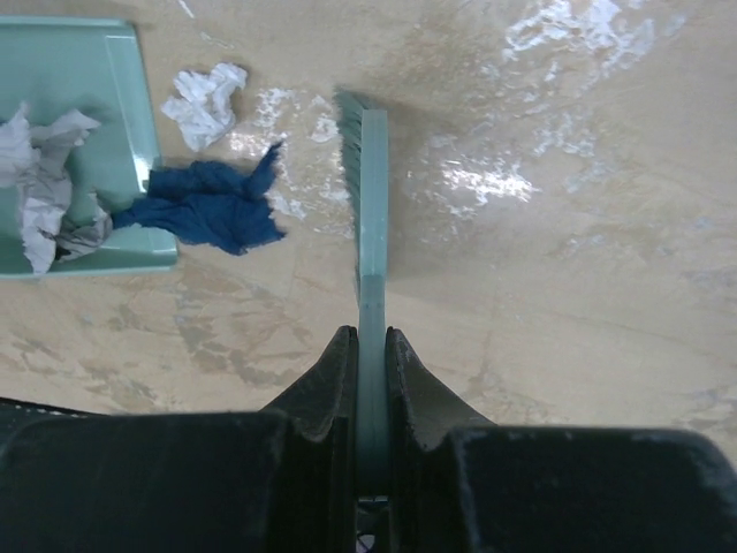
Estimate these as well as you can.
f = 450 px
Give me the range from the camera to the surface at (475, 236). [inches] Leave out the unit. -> 10.8
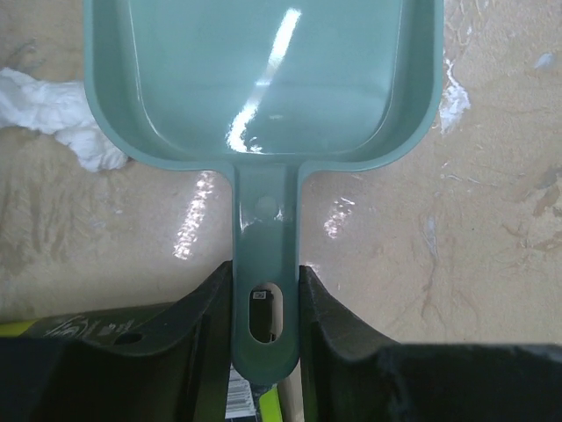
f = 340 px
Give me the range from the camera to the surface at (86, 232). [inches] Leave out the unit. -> 7.4
